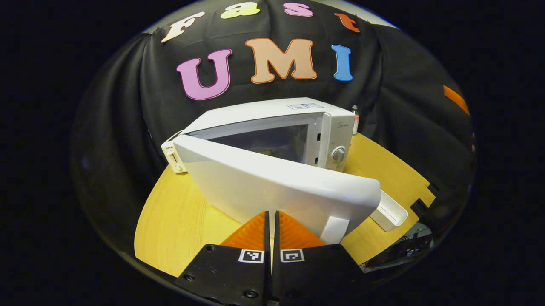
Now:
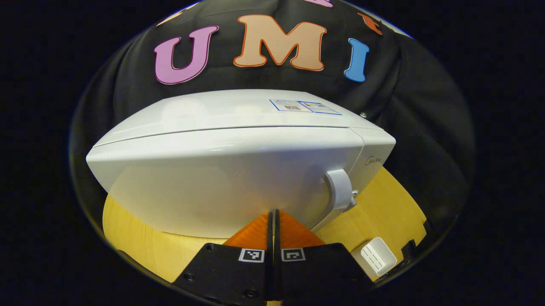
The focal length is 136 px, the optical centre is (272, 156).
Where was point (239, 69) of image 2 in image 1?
[256, 85]
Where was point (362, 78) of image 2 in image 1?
[349, 77]
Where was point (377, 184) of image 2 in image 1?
[376, 158]
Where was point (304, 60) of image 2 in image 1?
[301, 72]
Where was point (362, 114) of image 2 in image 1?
[354, 106]
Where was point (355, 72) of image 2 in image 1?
[343, 74]
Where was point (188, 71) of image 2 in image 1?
[216, 88]
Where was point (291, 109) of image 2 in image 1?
[297, 108]
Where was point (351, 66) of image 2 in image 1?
[338, 70]
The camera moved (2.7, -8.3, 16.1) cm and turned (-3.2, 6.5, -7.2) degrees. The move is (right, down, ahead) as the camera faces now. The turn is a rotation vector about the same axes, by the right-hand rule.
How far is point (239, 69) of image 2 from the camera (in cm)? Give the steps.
Same point in image 1: (256, 85)
Lens distortion: too large to triangulate
Depth ≈ 38.6 cm
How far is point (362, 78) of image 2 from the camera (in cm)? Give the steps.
Same point in image 1: (349, 77)
Lens distortion: too large to triangulate
Depth ≈ 44.2 cm
